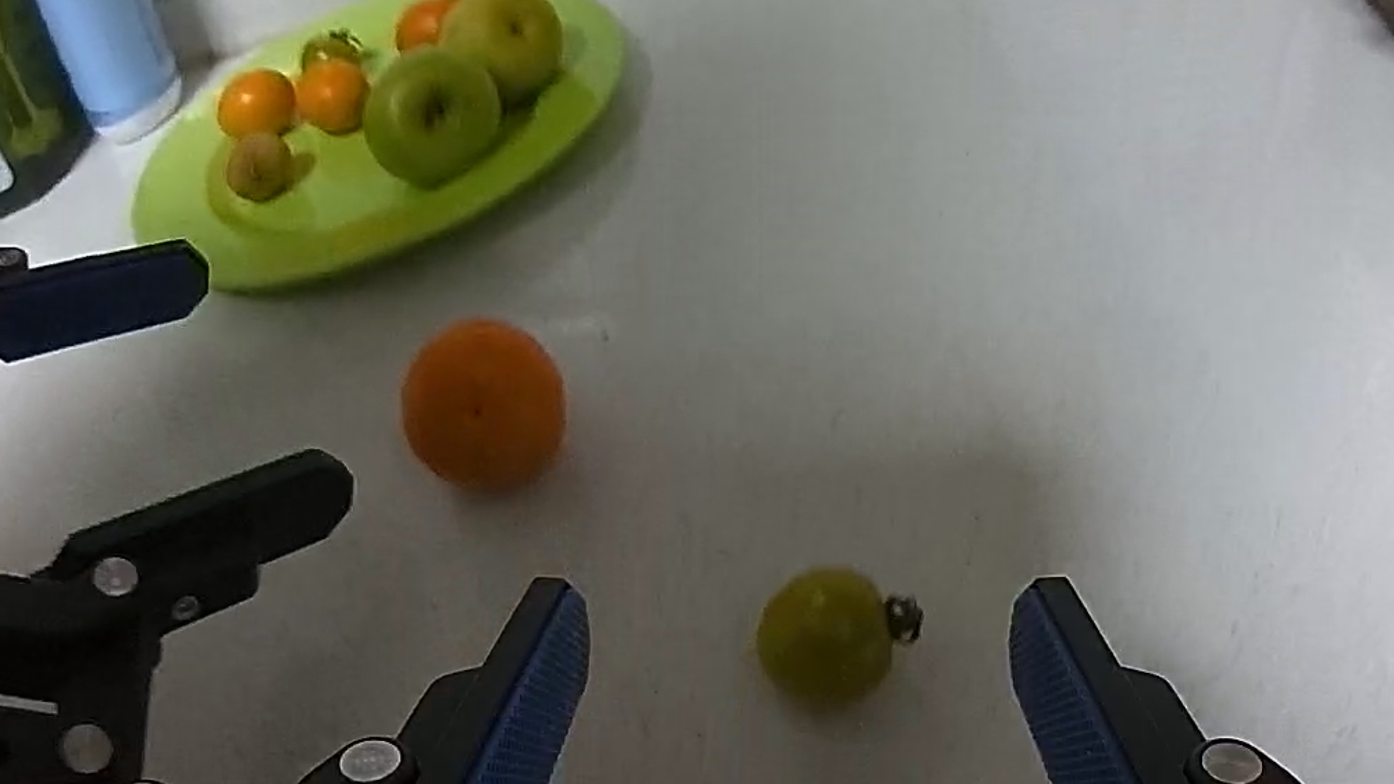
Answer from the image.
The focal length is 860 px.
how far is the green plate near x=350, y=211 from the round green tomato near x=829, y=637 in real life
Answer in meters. 0.236
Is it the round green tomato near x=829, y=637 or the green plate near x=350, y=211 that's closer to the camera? round green tomato
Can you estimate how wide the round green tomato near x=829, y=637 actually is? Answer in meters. 0.028
